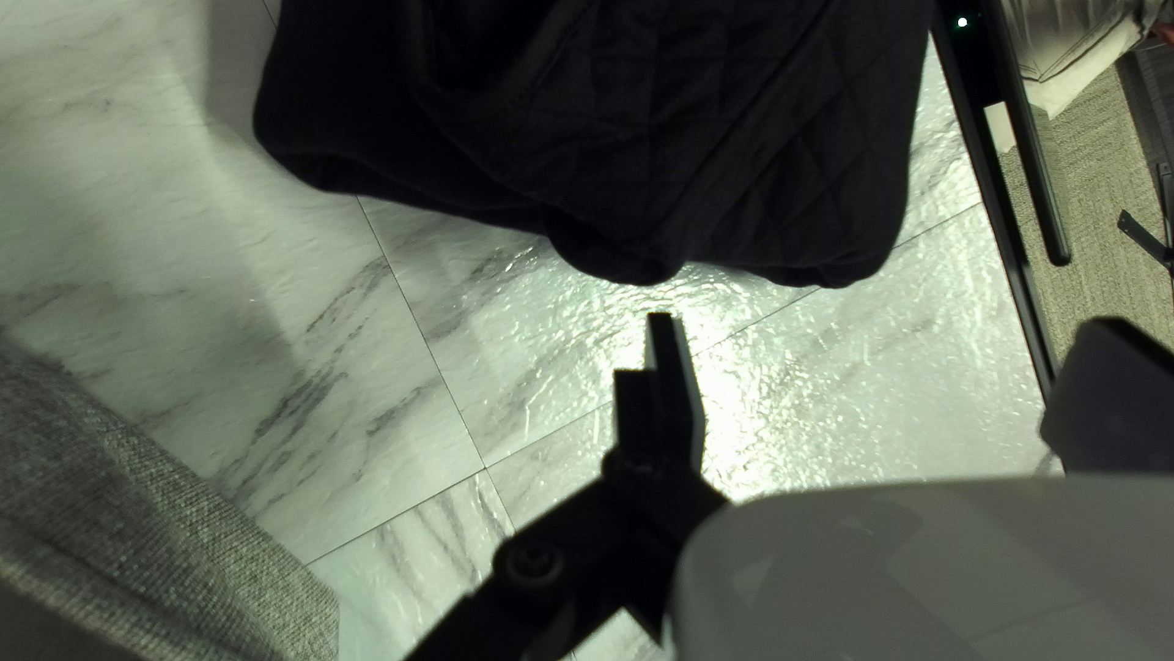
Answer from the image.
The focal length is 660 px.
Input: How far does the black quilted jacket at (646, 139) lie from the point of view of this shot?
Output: I'd say 19.0 cm.
